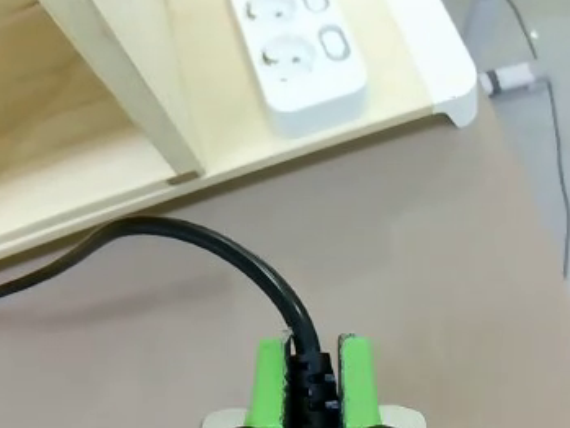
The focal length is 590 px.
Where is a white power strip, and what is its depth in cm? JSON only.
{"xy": [304, 54], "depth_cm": 38.0}
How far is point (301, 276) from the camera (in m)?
0.432
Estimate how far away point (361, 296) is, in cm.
42.4
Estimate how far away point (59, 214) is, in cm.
38.9
